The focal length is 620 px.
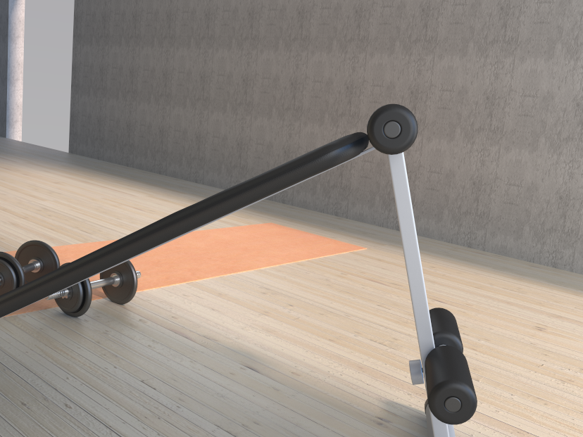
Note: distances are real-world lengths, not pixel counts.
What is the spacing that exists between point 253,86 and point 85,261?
149 inches

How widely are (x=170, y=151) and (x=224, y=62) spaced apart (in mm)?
998

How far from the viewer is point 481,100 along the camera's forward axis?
3656 millimetres

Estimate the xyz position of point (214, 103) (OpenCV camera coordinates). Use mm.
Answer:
(-633, -942, 5122)

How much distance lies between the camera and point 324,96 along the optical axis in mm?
4388

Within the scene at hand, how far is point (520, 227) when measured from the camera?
3560mm

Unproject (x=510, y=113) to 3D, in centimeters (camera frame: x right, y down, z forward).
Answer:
(124, -59, 355)

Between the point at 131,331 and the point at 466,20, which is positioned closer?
the point at 131,331

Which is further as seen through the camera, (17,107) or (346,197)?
(17,107)

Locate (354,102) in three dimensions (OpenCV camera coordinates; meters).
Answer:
(0.43, -0.79, 4.23)

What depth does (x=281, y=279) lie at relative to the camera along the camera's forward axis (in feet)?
8.75

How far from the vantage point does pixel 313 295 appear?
248 centimetres

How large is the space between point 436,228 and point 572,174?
863 mm

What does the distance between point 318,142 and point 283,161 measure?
360 mm

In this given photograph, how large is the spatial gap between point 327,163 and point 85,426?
2.61 feet

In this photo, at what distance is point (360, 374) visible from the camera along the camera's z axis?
1781 millimetres

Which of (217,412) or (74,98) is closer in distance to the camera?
(217,412)

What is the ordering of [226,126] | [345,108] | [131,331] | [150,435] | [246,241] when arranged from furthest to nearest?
[226,126] > [345,108] > [246,241] > [131,331] > [150,435]

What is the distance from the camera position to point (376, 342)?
6.70 ft

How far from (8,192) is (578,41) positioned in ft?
11.4

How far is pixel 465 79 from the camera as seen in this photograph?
3714mm

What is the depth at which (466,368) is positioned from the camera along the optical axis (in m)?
1.15

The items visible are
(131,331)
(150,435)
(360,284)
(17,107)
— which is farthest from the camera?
(17,107)
